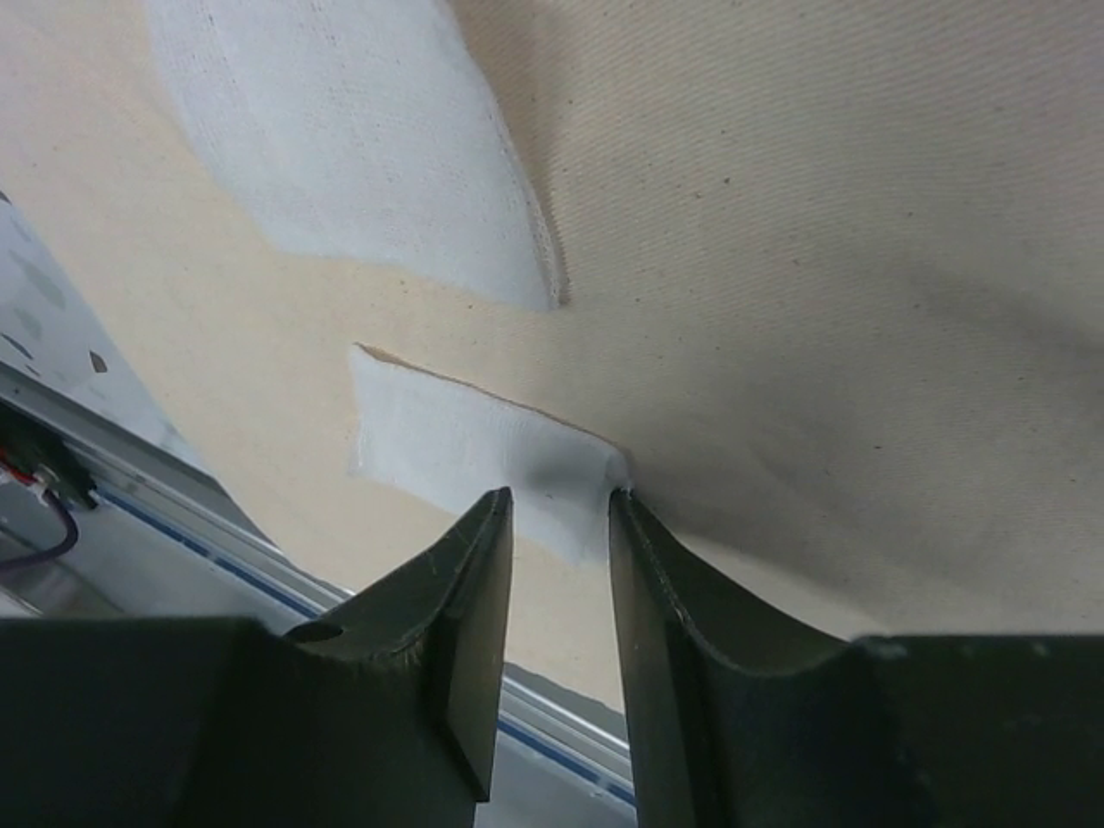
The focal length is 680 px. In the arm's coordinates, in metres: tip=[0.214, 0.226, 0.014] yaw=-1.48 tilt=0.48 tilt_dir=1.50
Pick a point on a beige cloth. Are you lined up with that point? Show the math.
Beige cloth: pixel (825, 207)
Spot straight below the gripper: (566, 496)
Gap right in the picture ≈ 0.036 m
Gap up in the picture ≈ 0.079 m
Picture right, in the arm's axes = (cos(yaw), sin(yaw)) = (cos(-1.48), sin(-1.48)) = (0.091, -0.996)
Picture up, in the arm's axes = (-sin(yaw), cos(yaw)) = (0.996, 0.091)
Move = gap right * picture right + gap up * picture up = 0.036 * (0.091, -0.996) + 0.079 * (0.996, 0.091) = (0.082, -0.029) m
New position = tip + move = (0.214, 0.226) + (0.082, -0.029) = (0.296, 0.197) m
Length of the move = sqrt(0.082^2 + (-0.029)^2) = 0.087 m
Lined up (within 0.02 m)? 0.087 >= 0.02, so no
